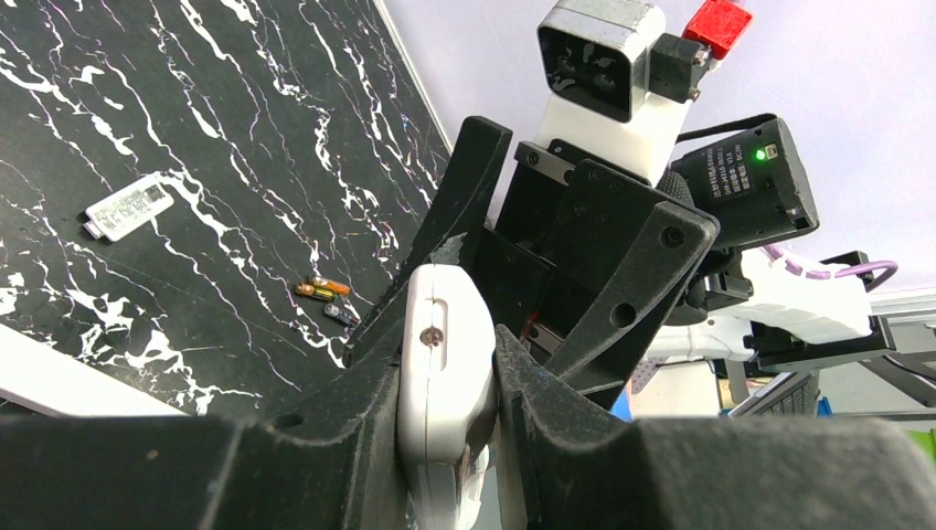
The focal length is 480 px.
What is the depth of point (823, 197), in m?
0.67
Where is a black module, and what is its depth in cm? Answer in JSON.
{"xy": [745, 173], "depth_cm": 22.2}
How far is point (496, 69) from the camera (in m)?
0.69
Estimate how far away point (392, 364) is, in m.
0.10
